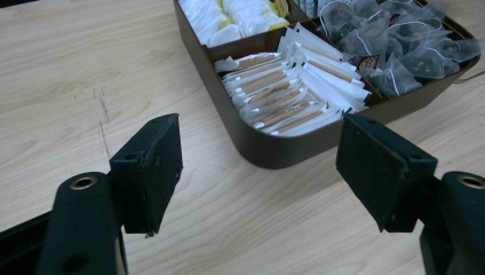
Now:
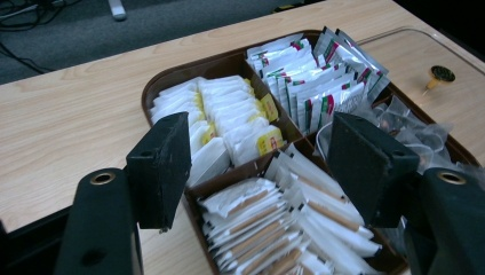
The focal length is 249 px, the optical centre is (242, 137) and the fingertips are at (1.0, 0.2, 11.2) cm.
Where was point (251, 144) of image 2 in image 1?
[263, 28]
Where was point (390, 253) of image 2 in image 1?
[379, 98]
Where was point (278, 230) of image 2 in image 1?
[281, 76]
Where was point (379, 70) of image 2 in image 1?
out of view
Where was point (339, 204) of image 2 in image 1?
[336, 63]
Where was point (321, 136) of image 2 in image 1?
[324, 13]
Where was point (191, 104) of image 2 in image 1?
[212, 0]
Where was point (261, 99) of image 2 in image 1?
[274, 1]
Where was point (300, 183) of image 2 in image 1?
[303, 49]
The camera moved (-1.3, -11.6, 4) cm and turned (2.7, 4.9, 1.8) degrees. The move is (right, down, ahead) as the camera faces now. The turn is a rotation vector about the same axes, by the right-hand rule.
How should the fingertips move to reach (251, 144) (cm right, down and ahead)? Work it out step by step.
In image 1: (263, 28)
Lens distortion: small
With the camera's turn undone = (263, 28) rotated by (-2.7, -4.9, -1.8) degrees = (238, 42)
Shift in y = 42 - 144 = -102 px
Pixels from centre = 42 - 137 = -95 px
Depth = (focal length * move down - pixels from centre * move ahead) / shift = (249 * (-11.6) - (-95) * 4) / (-102) = (-2888.4 - (-380)) / (-102) = -2508.4 / (-102) = 24.6 cm
Right of the camera = (x - centre x) * depth / focal length = (251 - 242) * 24.6 / 249 = 0.9 cm
Down from the camera = (y - centre y) * depth / focal length = (144 - 137) * 24.6 / 249 = 0.7 cm
From the fingertips = (right, down, depth) - fingertips = (0.9, 0.7, 24.6) - (1.0, 0.2, 11.2) = (-0.1, 0.5, 13.4) cm
If I closed now, would that point be between the fingertips? no
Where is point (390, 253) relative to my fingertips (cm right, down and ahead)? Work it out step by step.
In image 1: (379, 98)
Lens distortion: small
With the camera's turn undone = (379, 98) rotated by (-2.7, -4.9, -1.8) degrees = (351, 108)
Shift in y = 108 - 253 = -145 px
Pixels from centre = 108 - 137 = -29 px
Depth = (focal length * move down - pixels from centre * move ahead) / shift = (249 * (-11.6) - (-29) * 4) / (-145) = (-2888.4 - (-116)) / (-145) = -2772.4 / (-145) = 19.1 cm
Right of the camera ≈ 11.5 cm
Down from the camera ≈ 9.0 cm
From the fingertips = (right, down, depth) - fingertips = (11.5, 9.0, 19.1) - (1.0, 0.2, 11.2) = (10.5, 8.8, 7.9) cm
If I closed now, would that point be between the fingertips? no
